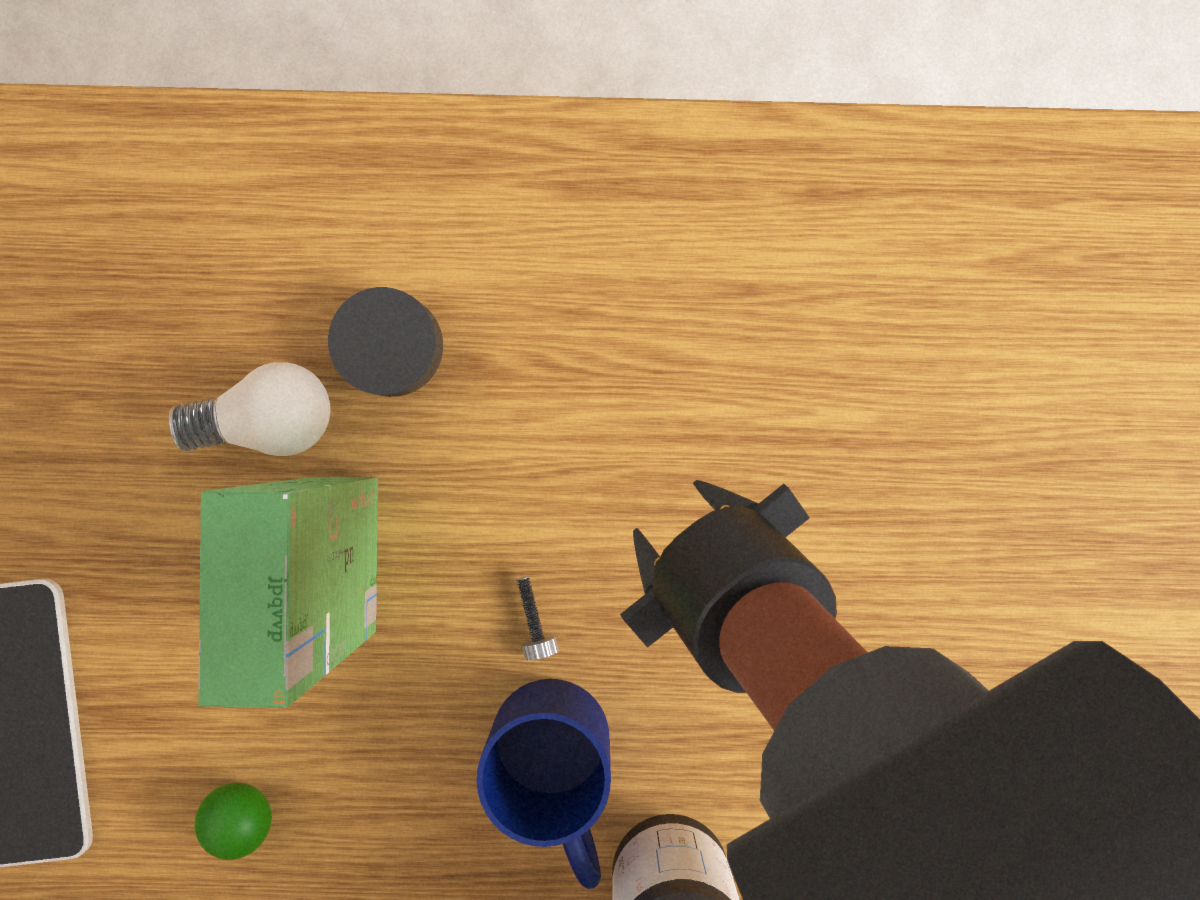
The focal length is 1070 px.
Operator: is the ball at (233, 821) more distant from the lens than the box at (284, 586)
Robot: Yep.
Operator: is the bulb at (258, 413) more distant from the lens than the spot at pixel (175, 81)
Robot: Nope.
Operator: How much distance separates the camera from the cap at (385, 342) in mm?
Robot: 570 mm.
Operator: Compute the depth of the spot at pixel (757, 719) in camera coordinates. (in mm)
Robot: 600 mm.
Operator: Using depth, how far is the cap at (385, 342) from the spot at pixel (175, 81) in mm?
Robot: 886 mm.
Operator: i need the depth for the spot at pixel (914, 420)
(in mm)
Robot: 599 mm.
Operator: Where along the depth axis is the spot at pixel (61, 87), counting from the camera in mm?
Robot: 597 mm.
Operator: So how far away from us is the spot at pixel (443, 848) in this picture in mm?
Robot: 601 mm.
